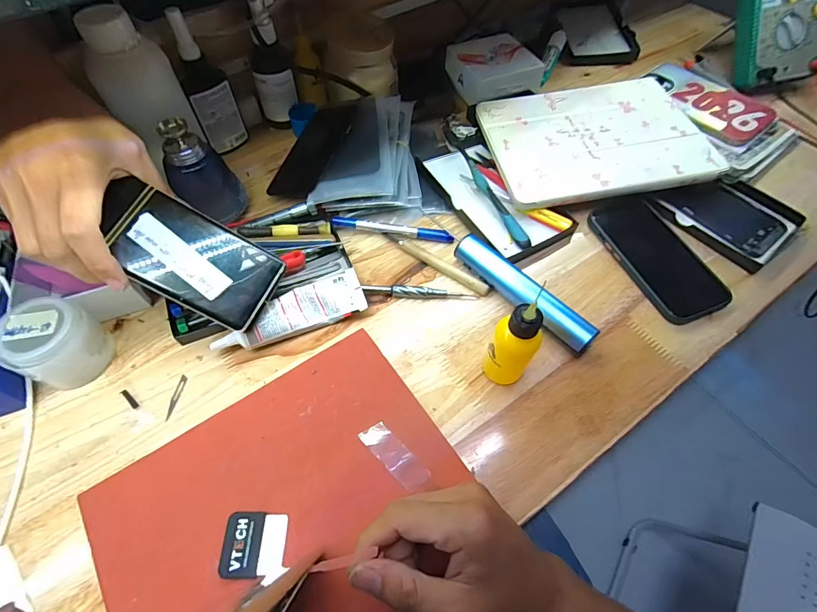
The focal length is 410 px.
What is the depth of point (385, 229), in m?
0.428
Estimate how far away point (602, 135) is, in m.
0.483
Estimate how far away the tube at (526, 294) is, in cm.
38.8
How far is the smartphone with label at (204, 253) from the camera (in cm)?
33.2
